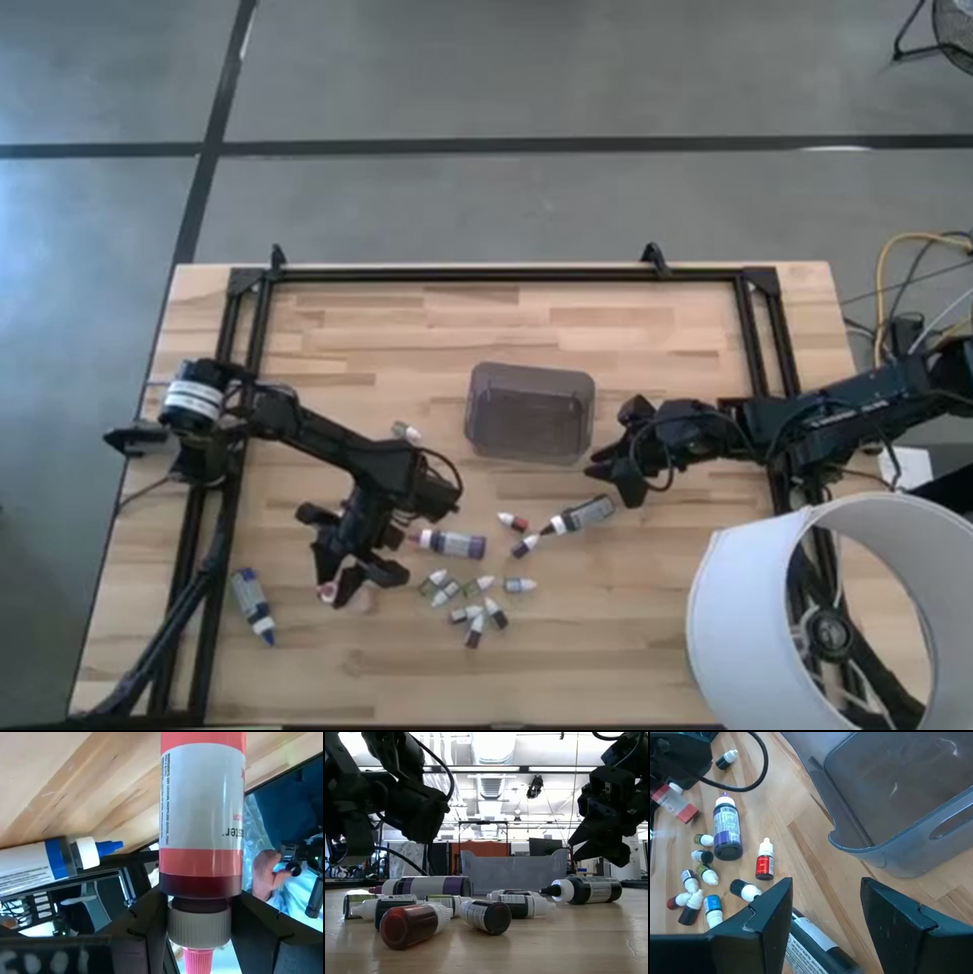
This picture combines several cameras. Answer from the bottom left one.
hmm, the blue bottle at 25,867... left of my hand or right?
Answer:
left
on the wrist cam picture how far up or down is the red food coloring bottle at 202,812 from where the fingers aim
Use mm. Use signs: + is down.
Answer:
-43
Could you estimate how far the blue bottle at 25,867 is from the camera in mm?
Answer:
159
